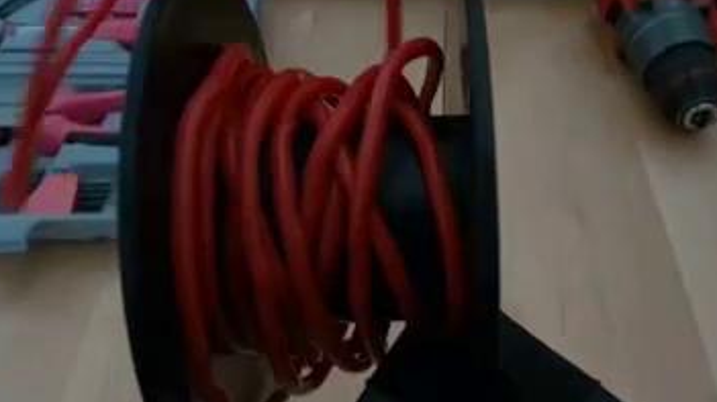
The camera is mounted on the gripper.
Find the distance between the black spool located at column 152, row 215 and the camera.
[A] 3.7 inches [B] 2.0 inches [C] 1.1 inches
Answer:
A
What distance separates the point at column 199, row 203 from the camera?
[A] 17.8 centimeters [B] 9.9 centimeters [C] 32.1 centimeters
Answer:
B
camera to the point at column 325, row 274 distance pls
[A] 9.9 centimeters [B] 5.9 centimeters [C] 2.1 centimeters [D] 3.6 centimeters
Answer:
A
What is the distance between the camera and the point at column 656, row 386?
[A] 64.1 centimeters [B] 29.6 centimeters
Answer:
B
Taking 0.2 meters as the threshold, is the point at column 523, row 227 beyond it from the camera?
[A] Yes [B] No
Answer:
A
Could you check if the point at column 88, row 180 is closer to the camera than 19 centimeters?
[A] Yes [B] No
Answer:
B
